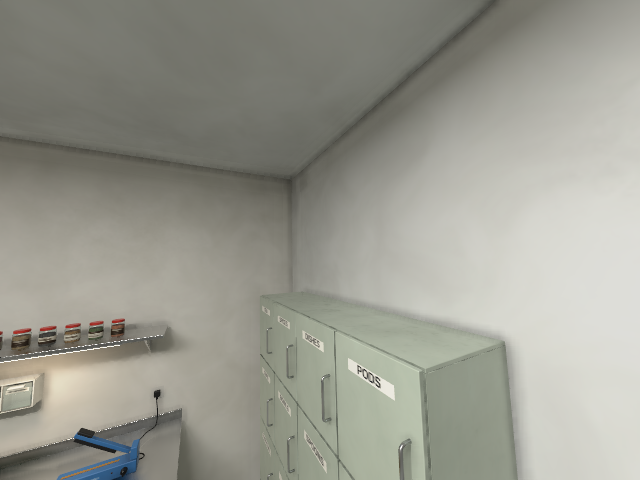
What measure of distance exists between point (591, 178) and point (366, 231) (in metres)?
0.80

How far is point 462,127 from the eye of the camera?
803mm

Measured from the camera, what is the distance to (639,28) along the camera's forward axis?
0.48 meters

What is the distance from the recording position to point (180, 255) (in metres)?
1.76

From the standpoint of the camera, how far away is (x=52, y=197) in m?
1.47

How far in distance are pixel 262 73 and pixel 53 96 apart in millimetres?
985

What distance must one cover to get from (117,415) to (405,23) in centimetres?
254.0

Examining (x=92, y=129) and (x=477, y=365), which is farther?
(x=92, y=129)

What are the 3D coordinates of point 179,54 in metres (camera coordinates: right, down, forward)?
(-0.523, -0.690, 0.881)

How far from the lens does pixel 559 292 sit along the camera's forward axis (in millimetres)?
581

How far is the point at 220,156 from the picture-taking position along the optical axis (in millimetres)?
1724

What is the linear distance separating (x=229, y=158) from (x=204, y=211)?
46.2 centimetres

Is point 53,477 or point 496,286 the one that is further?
point 53,477

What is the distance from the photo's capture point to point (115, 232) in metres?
1.60

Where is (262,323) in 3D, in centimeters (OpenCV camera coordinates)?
(-41.0, 59.6, 168.9)

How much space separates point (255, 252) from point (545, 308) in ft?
5.95

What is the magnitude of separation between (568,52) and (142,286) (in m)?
2.26

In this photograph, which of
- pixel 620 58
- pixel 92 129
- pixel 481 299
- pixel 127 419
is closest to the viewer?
pixel 620 58

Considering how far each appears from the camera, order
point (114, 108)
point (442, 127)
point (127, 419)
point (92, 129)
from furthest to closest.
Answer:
point (127, 419)
point (92, 129)
point (114, 108)
point (442, 127)

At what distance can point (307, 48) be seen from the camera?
86.9 centimetres

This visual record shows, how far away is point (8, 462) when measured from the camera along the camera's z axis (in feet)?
4.22

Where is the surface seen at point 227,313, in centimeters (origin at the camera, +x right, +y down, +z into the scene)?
(-73.3, 58.3, 187.6)

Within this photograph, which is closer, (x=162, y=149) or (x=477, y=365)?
(x=477, y=365)
